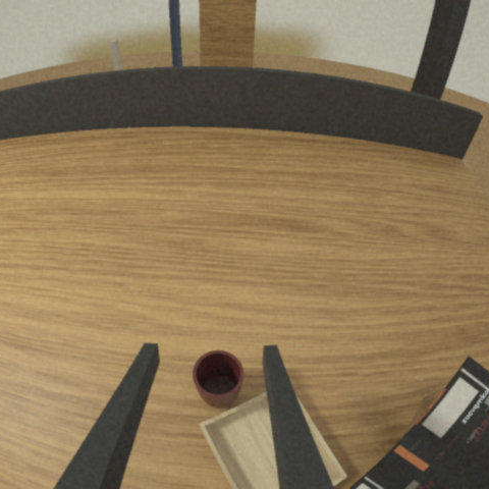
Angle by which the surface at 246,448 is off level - 0°
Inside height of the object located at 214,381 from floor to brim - 6 centimetres
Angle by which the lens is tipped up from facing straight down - 40°
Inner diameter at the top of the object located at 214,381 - 4 centimetres
